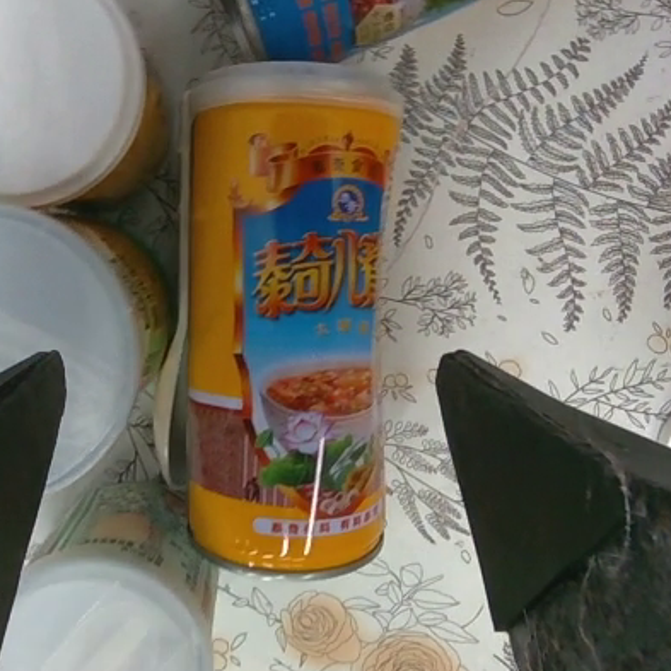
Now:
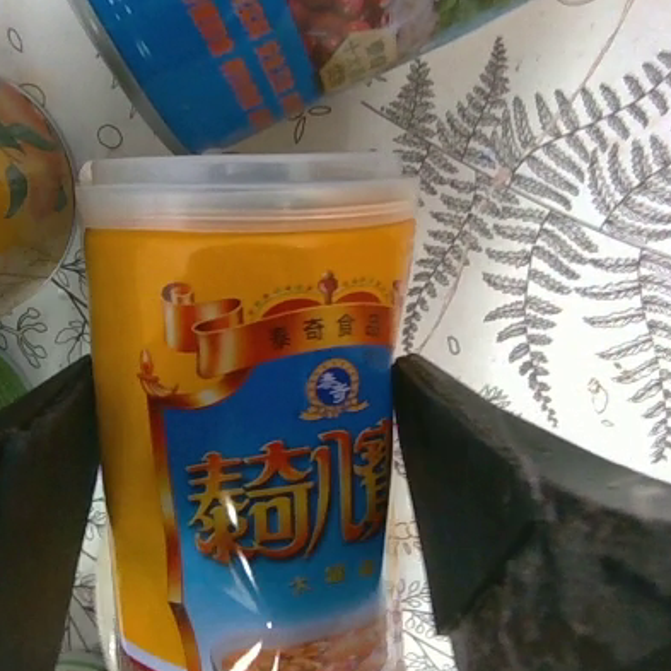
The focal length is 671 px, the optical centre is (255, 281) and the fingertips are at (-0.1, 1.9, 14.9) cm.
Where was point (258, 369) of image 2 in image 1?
[304, 186]
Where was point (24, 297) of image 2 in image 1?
[132, 192]
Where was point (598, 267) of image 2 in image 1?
[526, 189]
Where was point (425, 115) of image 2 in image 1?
[411, 82]
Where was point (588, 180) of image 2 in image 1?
[518, 129]
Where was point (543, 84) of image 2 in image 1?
[488, 65]
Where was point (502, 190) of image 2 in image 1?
[462, 134]
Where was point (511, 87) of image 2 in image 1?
[467, 67]
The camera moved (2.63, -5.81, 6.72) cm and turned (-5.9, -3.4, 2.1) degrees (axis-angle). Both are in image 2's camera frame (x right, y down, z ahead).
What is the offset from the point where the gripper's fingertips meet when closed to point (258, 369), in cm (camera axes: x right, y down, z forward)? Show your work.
Same point in image 1: (304, 186)
Lens distortion: small
Corrected for the turn = (304, 186) rotated by (5.9, 3.4, -2.1) degrees = (341, 111)
Disparity in y = 111 - 369 = -258 px
Pixels from centre = 111 - 281 = -170 px
Depth = (focal length * move down - pixels from centre * move ahead) / disparity = (671 * (-5.81) - (-170) * 6.72) / (-258) = (-3898.51 - (-1142.4)) / (-258) = -2756.11 / (-258) = 10.7 cm
Right of the camera = (x - centre x) * depth / focal length = (258 - 255) * 10.7 / 671 = 0.0 cm
Down from the camera = (y - centre y) * depth / focal length = (369 - 281) * 10.7 / 671 = 1.4 cm
Offset = (right, down, depth) - fingertips = (0.0, 1.4, 10.7) - (-0.1, 1.9, 14.9) = (0.1, -0.5, -4.2) cm
Between the fingers? no
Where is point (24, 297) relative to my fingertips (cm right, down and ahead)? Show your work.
Same point in image 1: (132, 192)
Lens distortion: small
Corrected for the turn = (132, 192) rotated by (5.9, 3.4, -2.1) degrees = (166, 126)
Disparity in y = 126 - 297 = -171 px
Pixels from centre = 126 - 281 = -155 px
Depth = (focal length * move down - pixels from centre * move ahead) / disparity = (671 * (-5.81) - (-155) * 6.72) / (-171) = (-3898.51 - (-1041.6)) / (-171) = -2856.91 / (-171) = 16.7 cm
Right of the camera = (x - centre x) * depth / focal length = (24 - 255) * 16.7 / 671 = -5.7 cm
Down from the camera = (y - centre y) * depth / focal length = (297 - 281) * 16.7 / 671 = 0.4 cm
Offset = (right, down, depth) - fingertips = (-5.7, 0.4, 16.7) - (-0.1, 1.9, 14.9) = (-5.6, -1.5, 1.8) cm
Between the fingers? no
